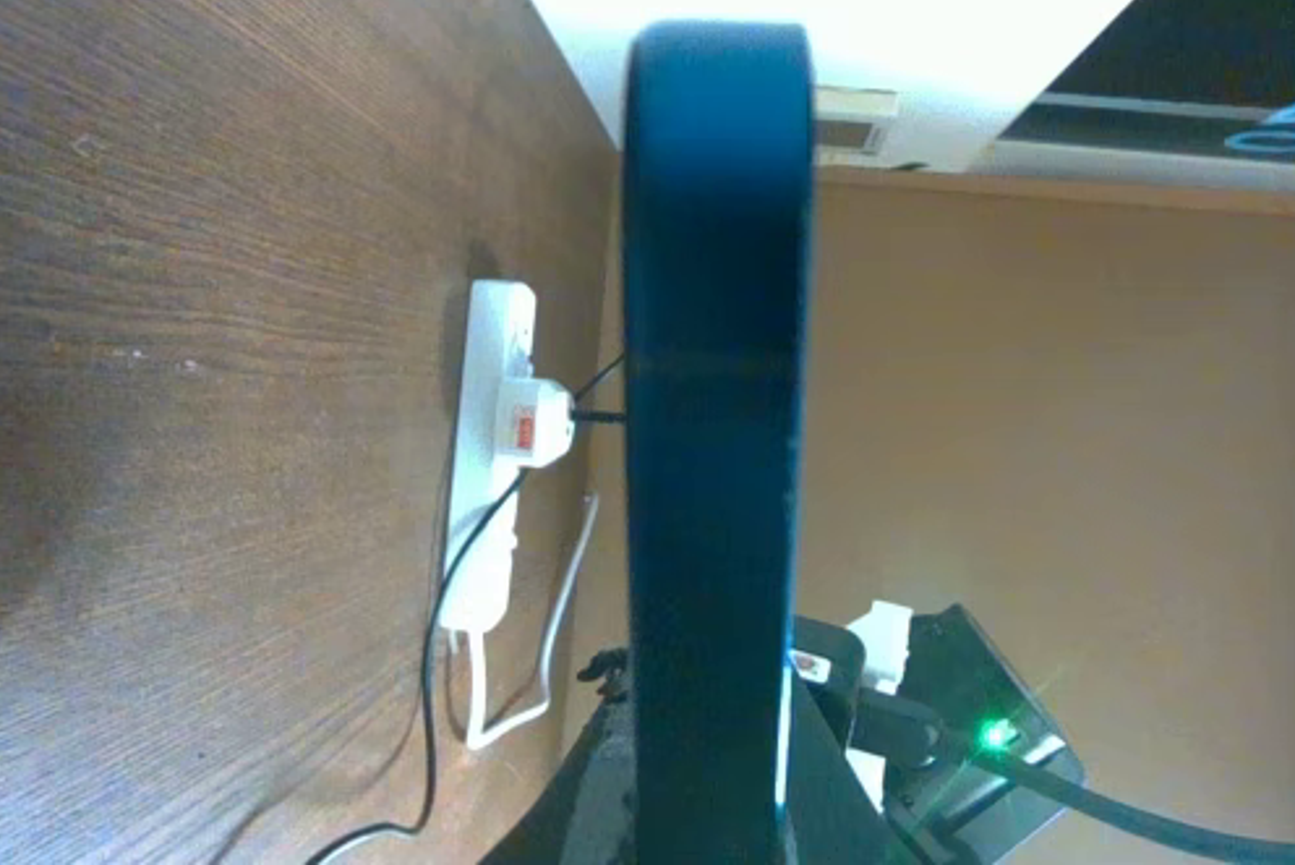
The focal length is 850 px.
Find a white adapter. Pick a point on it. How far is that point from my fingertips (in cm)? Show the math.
Where the fingertips would meet: at (716, 696), depth ≈ 9.5 cm
White adapter: at (510, 406), depth ≈ 47.5 cm
Ahead = object depth − fingertip depth = 47.5 − 9.5 = 38.0 cm
Right of the fingertips ≈ -11.9 cm
Down from the fingertips ≈ -2.8 cm
Distance = √(ahead² + right² + down²) = √(38.0² + (-11.9)² + (-2.8)²) = 39.9 cm
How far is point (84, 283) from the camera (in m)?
0.21
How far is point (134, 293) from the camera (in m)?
0.23
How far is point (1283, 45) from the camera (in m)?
0.63
